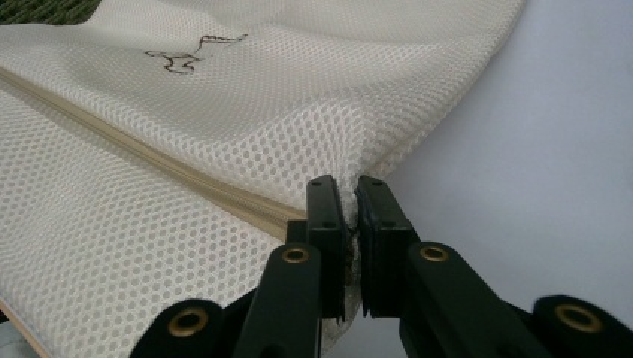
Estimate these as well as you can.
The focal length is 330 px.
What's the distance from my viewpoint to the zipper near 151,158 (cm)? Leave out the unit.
16.8
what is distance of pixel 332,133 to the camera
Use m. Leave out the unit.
0.122
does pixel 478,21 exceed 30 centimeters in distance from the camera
no
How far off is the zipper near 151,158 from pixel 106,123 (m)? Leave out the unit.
0.041
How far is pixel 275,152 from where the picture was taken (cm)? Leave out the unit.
13.0
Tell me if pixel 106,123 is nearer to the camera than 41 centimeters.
yes
